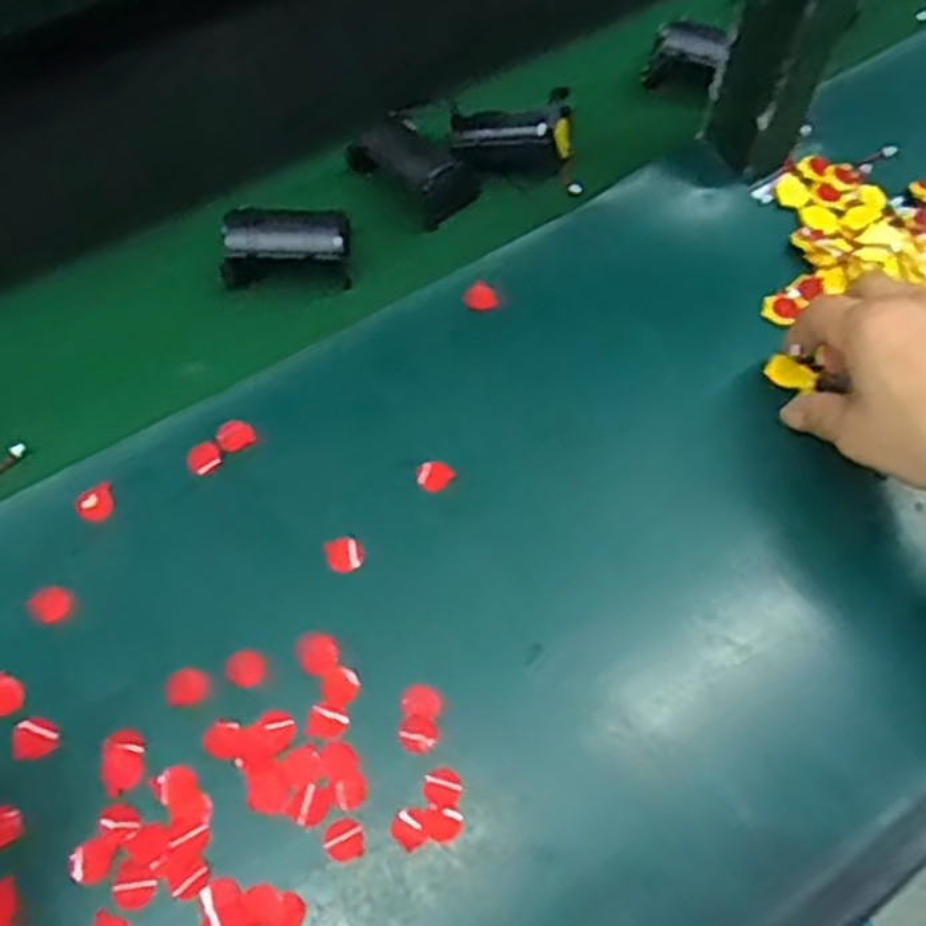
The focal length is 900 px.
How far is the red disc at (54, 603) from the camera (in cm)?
39.9
